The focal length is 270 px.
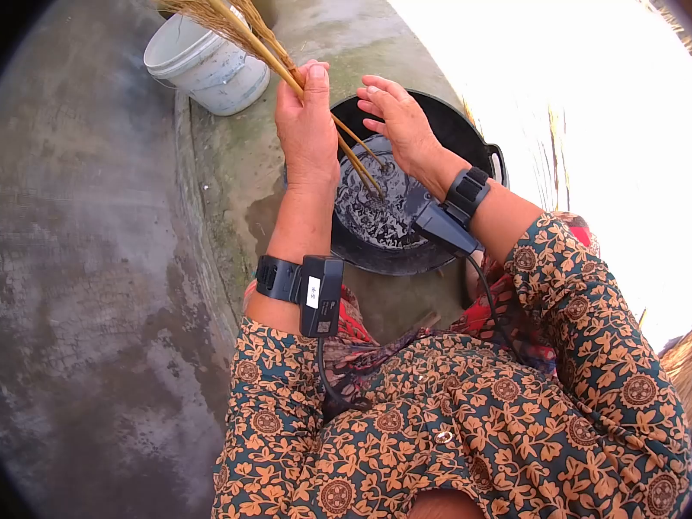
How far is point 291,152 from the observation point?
21.8 centimetres

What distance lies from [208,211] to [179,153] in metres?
0.257

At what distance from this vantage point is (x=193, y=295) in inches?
26.63

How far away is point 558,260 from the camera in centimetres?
19.5

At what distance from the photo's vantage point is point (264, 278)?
23.4 cm

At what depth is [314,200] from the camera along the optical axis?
22.9 centimetres

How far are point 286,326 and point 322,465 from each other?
0.131 m

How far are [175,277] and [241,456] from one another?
0.612 m

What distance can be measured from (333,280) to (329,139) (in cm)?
11.9

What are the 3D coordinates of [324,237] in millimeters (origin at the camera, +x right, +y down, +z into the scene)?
(-20, -21, 252)

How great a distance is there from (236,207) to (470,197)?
2.353ft

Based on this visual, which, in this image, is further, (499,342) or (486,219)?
(499,342)

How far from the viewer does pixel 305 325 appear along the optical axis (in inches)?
8.59

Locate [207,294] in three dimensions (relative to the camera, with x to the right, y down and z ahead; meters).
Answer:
(-0.428, 0.105, 0.736)

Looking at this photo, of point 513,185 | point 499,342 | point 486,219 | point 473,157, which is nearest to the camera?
point 486,219

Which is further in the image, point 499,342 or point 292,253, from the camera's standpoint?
point 499,342

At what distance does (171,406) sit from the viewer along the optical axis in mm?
433

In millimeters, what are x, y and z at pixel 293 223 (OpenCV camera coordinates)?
(-46, -32, 228)

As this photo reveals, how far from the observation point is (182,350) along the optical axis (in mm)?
560

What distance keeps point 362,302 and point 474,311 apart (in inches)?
16.09

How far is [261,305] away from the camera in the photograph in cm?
23.7

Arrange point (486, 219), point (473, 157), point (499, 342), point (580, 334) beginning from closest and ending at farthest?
point (580, 334) < point (486, 219) < point (499, 342) < point (473, 157)

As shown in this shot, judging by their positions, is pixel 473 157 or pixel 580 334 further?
pixel 473 157
